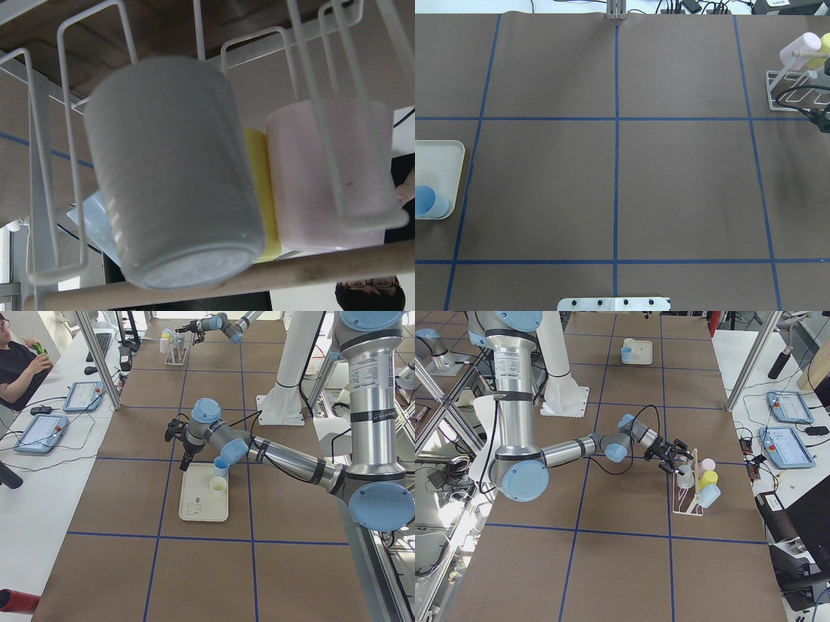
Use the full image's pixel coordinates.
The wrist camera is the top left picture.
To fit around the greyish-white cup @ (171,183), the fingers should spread 57 mm.
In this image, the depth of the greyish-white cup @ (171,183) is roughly 118 mm.
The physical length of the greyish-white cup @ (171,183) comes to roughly 91 mm.
